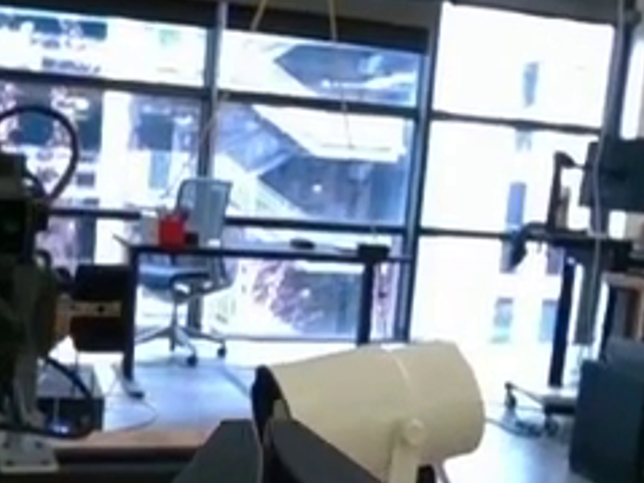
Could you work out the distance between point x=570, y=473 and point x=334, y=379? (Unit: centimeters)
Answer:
326.7 centimeters
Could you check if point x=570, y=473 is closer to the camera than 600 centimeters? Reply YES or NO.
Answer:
YES
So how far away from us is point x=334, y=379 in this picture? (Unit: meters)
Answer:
0.630 meters
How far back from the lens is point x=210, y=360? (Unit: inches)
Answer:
169.0 inches
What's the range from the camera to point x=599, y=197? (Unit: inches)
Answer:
155.2 inches
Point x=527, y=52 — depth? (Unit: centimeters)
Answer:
498.5 centimeters
